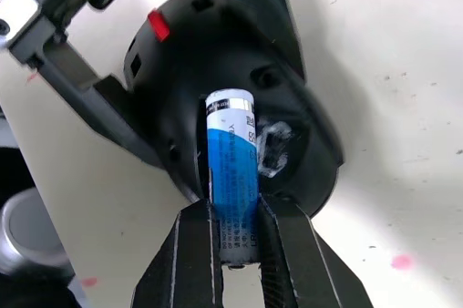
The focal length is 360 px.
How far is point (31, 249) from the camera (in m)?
0.317
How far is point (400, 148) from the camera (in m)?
0.129
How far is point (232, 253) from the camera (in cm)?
9.1
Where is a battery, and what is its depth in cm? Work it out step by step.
Position in the image: (231, 149)
Edge pixels: (230, 89), (236, 265)
Apparent size = sqrt((236 - 230)^2 + (265 - 89)^2) = 176 px
Physical size: about 5.1 cm
Distance = focal length * physical size / apparent size = 360 * 5.1 / 176 = 10.4 cm
